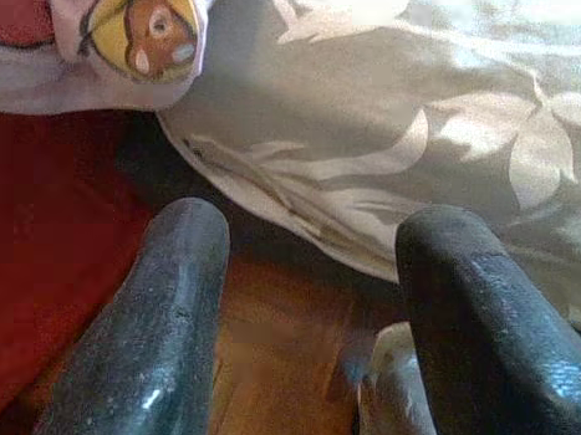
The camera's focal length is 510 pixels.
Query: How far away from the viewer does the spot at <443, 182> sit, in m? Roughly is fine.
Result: 0.27 meters.
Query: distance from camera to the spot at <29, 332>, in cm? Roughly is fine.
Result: 52 centimeters.
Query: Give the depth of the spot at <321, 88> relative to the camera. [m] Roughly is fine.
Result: 0.25 meters.
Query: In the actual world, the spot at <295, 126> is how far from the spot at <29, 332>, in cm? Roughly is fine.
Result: 41 centimeters.
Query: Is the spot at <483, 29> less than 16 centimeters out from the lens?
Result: No.
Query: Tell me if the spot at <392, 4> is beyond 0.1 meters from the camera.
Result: Yes.
